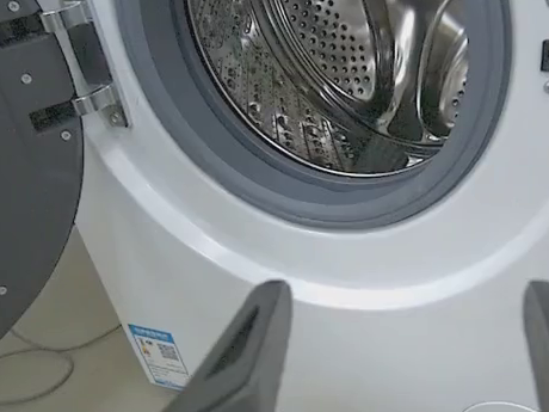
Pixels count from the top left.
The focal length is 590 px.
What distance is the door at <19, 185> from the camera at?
0.566 m.
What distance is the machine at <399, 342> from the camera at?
0.563 m.
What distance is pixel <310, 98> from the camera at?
0.879 m.
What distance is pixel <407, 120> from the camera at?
0.873 m.
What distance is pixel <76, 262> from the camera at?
1.234 m.
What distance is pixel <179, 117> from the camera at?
0.584 m.
